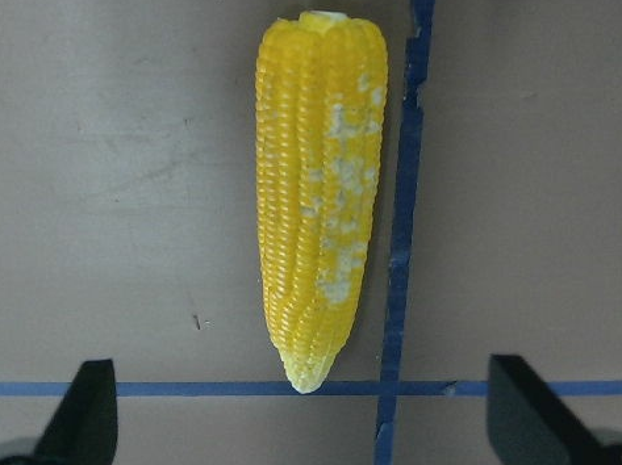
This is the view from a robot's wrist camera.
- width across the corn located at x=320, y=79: 0.049 m
